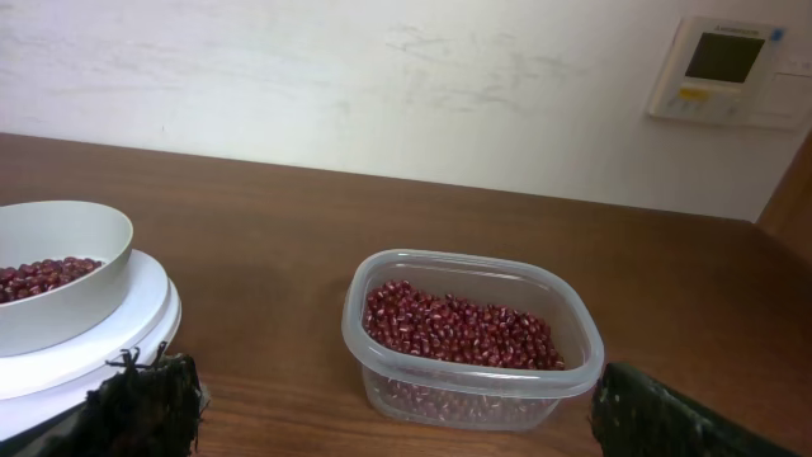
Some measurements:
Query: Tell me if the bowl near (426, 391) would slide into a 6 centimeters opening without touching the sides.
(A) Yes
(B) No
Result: B
